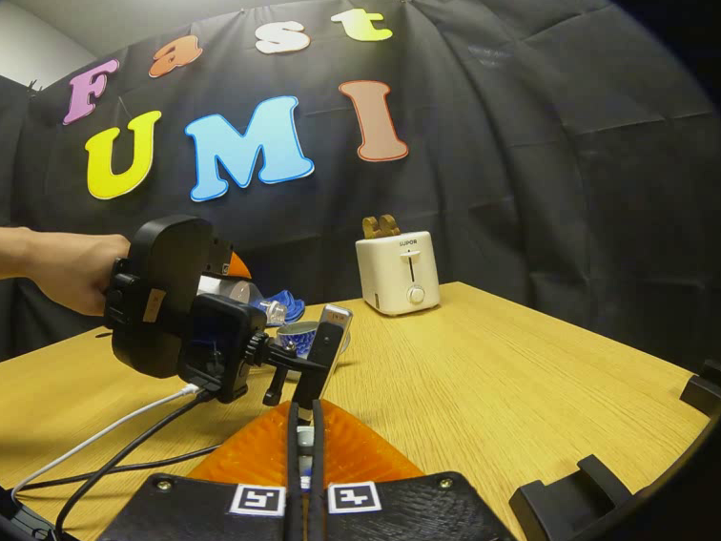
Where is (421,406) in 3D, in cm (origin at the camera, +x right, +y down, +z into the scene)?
(6.0, 13.7, 24.7)

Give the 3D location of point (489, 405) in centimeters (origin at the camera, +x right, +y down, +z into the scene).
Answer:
(11.8, 12.9, 22.4)

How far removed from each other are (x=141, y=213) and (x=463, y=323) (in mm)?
856

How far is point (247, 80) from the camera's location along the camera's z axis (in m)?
0.732

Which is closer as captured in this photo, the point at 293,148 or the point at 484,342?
the point at 484,342

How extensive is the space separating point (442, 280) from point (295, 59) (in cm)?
90.7

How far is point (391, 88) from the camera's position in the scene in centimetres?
79.2

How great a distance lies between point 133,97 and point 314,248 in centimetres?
90.5

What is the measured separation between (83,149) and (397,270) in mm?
1088

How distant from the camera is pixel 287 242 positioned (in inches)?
29.75

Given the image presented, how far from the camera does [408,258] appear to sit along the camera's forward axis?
1.796ft

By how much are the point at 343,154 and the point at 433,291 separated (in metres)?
0.481

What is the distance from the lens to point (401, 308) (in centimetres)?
56.1

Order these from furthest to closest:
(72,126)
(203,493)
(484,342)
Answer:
(72,126), (484,342), (203,493)

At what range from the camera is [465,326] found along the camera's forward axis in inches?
17.66

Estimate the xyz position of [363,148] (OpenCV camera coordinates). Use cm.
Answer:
(2.1, -37.9, 78.1)

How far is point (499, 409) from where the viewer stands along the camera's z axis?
0.702 ft

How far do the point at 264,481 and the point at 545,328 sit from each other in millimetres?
413

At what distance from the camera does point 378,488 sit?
0.064 meters

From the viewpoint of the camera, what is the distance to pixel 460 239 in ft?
2.665

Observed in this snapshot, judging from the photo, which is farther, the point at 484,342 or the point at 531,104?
the point at 531,104

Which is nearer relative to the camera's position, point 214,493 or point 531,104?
point 214,493

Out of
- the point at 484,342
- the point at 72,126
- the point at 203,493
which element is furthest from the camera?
the point at 72,126
